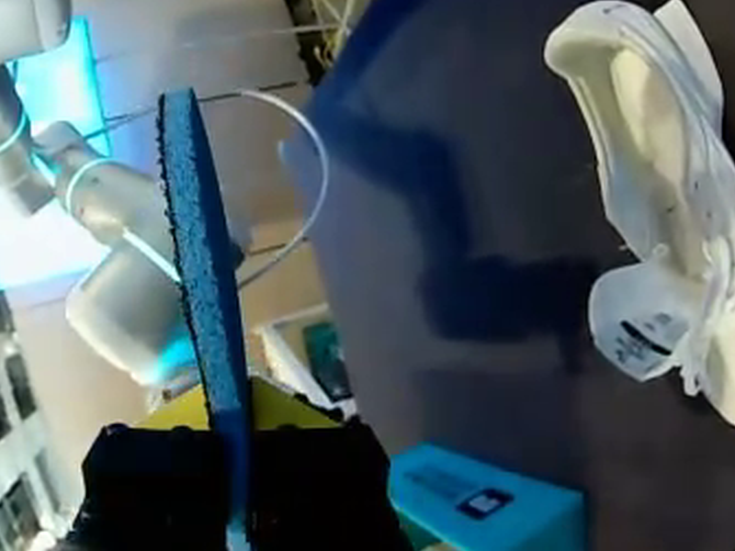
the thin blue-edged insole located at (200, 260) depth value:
3 inches.
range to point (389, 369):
33 inches.
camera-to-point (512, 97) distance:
16 inches.
